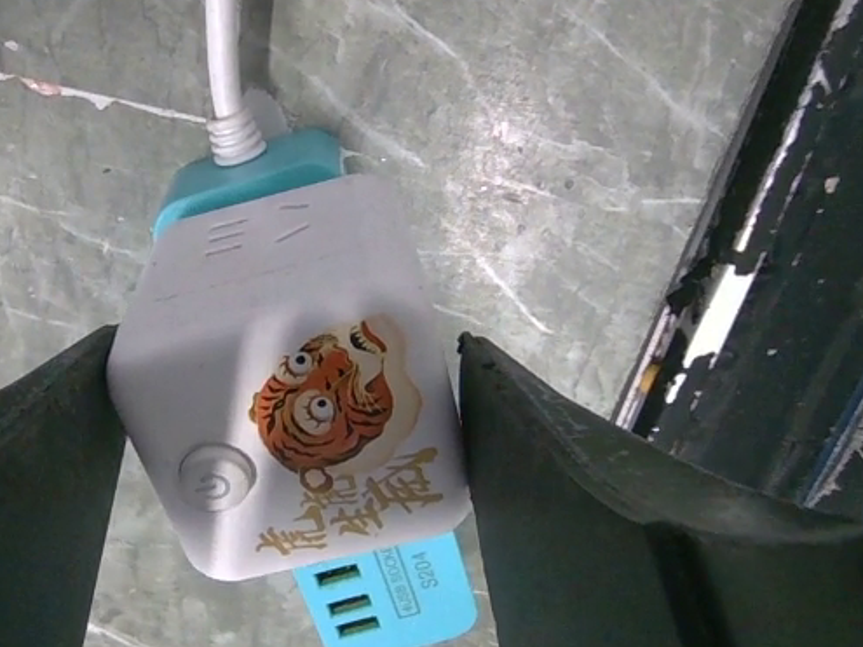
Suppose the image is mirrored top-to-bottom; is the white plug then positioned higher in it than the teal power strip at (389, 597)? no
For a person standing where the camera is and facing the same way, which hand, left or right, is farther from the white plug? right
Sweeping a ruler's edge bottom-to-top across the picture, which object does it meet first, the teal power strip or the white plug? the teal power strip
